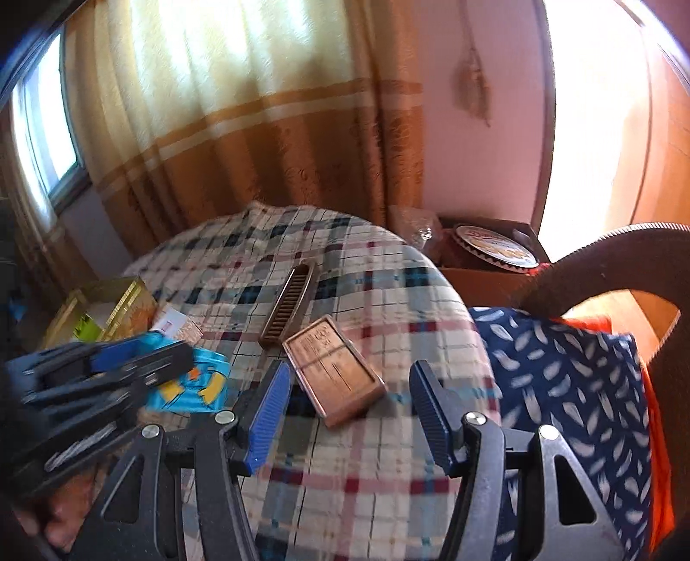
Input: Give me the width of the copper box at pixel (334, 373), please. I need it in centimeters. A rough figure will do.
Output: 4 centimeters
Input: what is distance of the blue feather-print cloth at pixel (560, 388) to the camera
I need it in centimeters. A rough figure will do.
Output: It's about 18 centimeters away.
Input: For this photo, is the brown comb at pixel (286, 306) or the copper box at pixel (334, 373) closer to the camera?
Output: Going with the copper box.
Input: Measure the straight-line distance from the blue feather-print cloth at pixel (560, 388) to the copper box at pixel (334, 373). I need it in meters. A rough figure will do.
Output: Approximately 0.22 meters.
